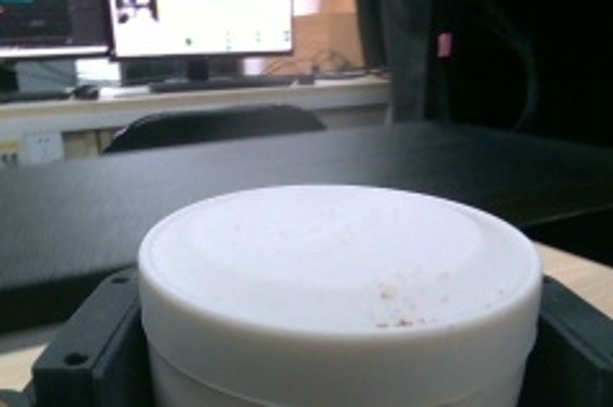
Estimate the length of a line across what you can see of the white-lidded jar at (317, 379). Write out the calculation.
Actual size ≈ 5.0 cm
Edges: (153, 379), (521, 379)
Size in the image = 521 − 153 = 368 px
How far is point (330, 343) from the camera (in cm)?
6.1
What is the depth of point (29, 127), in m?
1.315
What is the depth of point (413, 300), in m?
0.067
